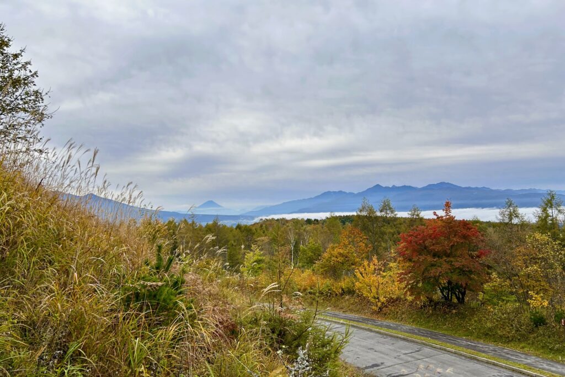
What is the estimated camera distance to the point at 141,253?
534 centimetres

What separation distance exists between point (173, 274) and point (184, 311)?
843 millimetres

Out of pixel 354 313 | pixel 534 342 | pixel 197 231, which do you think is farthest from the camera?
pixel 197 231

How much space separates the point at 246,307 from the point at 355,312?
17.7 meters

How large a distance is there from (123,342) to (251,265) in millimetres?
20222

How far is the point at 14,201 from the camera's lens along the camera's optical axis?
433cm

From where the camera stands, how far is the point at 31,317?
3.45 metres

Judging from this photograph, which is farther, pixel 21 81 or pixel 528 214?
pixel 528 214

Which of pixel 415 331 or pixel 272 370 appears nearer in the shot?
pixel 272 370

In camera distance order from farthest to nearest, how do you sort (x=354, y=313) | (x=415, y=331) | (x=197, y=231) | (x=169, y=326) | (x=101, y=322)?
1. (x=197, y=231)
2. (x=354, y=313)
3. (x=415, y=331)
4. (x=169, y=326)
5. (x=101, y=322)

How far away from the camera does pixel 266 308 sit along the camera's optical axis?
5.93 metres

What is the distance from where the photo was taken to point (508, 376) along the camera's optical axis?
966 cm

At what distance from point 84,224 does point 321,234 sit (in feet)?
193

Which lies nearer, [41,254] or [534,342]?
[41,254]

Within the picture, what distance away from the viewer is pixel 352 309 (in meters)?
22.1

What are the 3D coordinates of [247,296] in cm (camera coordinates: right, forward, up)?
(-70, 670, -216)

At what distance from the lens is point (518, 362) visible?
11070mm

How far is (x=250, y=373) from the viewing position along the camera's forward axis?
412cm

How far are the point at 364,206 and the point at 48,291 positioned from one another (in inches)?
2098

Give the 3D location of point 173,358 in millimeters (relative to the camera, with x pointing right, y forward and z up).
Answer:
(-1275, 3916, -1988)

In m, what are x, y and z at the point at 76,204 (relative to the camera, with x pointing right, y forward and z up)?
(-3.49, 5.67, -0.27)

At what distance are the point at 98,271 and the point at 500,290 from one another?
21331 millimetres

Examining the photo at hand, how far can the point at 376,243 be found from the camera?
55562 millimetres
